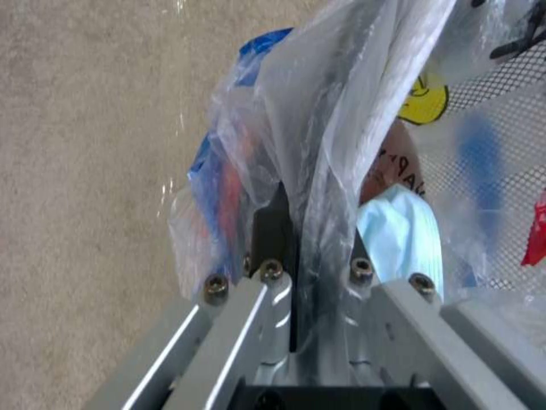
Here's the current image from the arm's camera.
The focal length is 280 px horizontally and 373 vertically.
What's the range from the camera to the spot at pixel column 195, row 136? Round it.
43 centimetres
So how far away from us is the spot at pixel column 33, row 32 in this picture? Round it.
35 centimetres
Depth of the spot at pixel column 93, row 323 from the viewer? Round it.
38 centimetres
